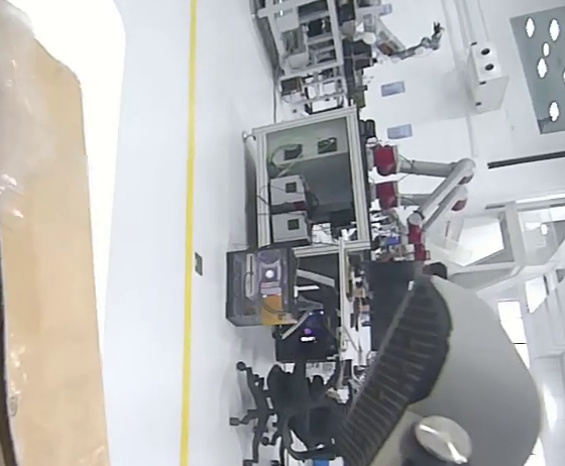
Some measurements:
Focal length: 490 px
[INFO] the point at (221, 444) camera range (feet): 9.0
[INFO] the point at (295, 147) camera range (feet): 13.3
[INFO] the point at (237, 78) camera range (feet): 13.2
